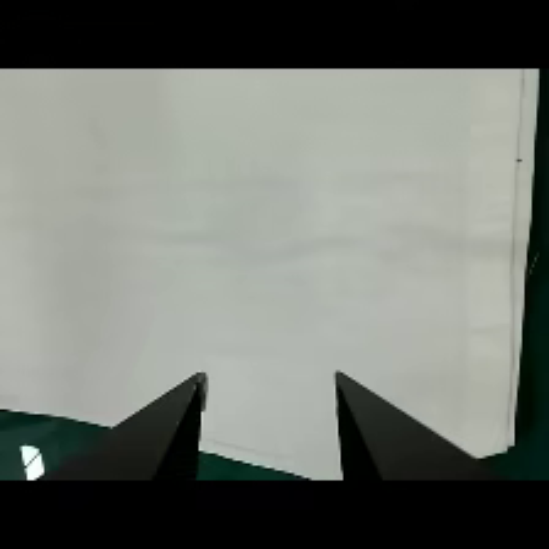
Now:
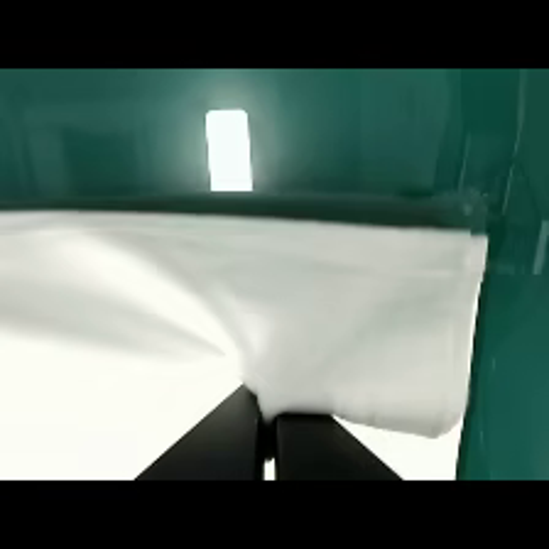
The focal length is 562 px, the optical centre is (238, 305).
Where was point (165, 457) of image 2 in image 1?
on the gripper
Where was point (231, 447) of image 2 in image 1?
on the gripper
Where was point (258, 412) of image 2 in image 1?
on the gripper
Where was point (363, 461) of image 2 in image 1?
on the gripper
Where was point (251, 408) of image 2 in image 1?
on the gripper
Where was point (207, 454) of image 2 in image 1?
on the gripper
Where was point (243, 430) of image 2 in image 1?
on the gripper
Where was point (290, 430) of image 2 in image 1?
on the gripper
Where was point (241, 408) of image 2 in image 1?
on the gripper
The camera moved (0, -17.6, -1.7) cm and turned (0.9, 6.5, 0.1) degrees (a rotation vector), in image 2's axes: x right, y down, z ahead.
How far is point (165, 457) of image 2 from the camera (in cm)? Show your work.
Same point in image 1: it moves with the camera, so can't triangulate
Estimated depth ≈ 11.2 cm
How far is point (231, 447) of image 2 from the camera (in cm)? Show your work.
Same point in image 1: it moves with the camera, so can't triangulate
Estimated depth ≈ 11.7 cm
